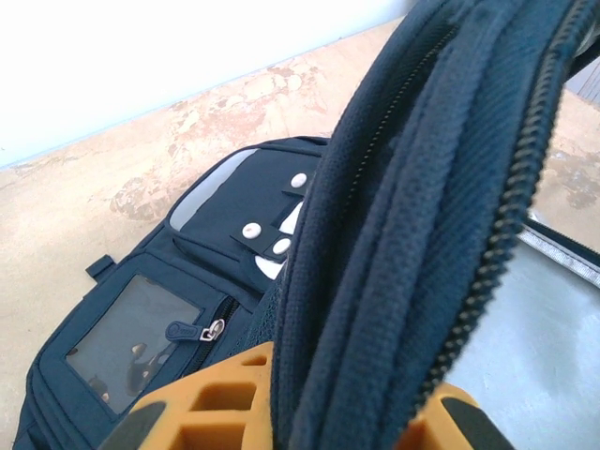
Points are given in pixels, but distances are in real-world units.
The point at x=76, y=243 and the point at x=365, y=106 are 0.415m apart.
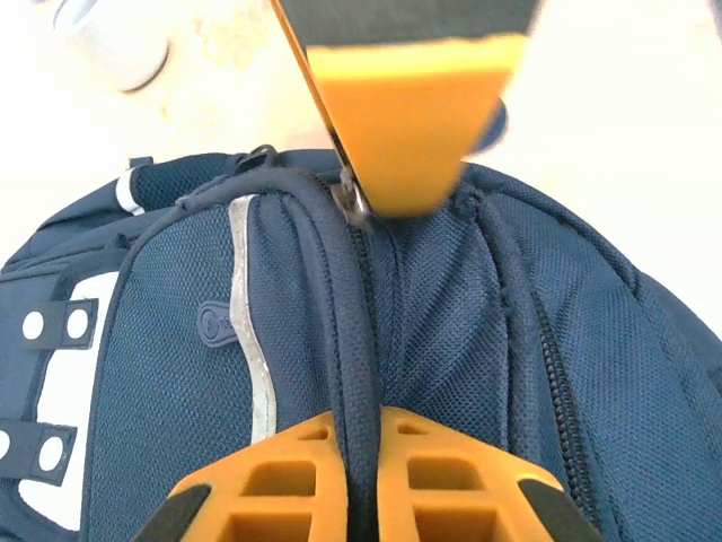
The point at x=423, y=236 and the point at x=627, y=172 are 0.165m apart.
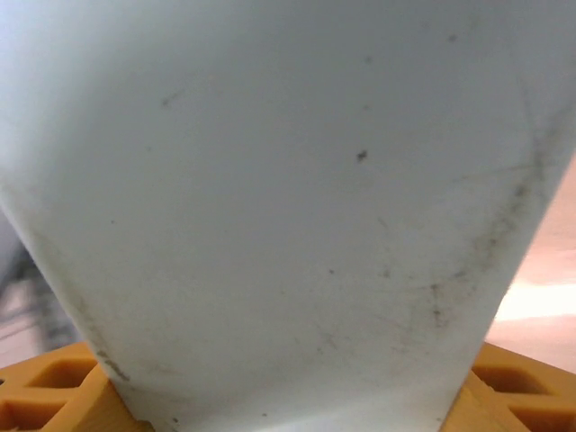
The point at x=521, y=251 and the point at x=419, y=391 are 0.030m apart.
